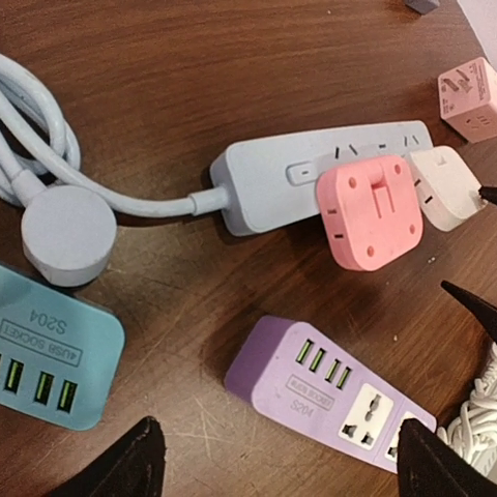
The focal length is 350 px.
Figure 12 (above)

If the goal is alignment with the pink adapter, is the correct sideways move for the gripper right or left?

right

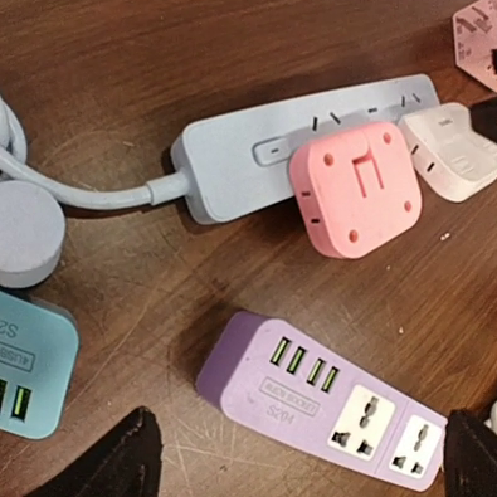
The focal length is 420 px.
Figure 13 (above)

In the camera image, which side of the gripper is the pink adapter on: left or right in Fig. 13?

right

